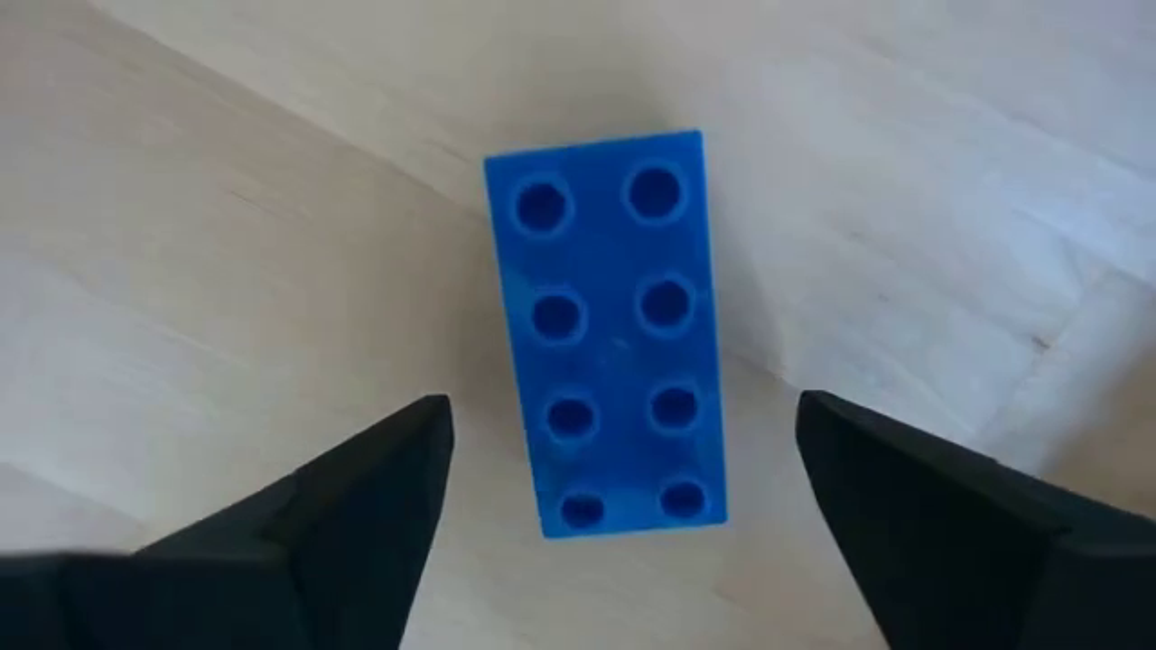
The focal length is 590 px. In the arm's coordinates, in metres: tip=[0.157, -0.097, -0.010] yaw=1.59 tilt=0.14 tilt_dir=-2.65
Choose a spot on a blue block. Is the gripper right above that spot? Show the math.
Blue block: pixel (609, 334)
Where the gripper would land: (631, 418)
Error right in the picture: about -0.005 m
Error up in the picture: about 0.021 m
Picture right, in the arm's axes = (cos(yaw), sin(yaw)) = (cos(1.59), sin(1.59)) = (-0.019, 1.000)
Picture up, in the arm's axes = (-sin(yaw), cos(yaw)) = (-1.000, -0.019)
Move = error right * picture right + error up * picture up = -0.005 * (-0.019, 1.000) + 0.021 * (-1.000, -0.019) = (-0.021, -0.005) m
Goal = tip + move = (0.157, -0.097) + (-0.021, -0.005) = (0.136, -0.102) m
Length of the move = sqrt((-0.021)^2 + (-0.005)^2) = 0.022 m
Lined up (within 0.02 m)? 0.022 >= 0.02, so no
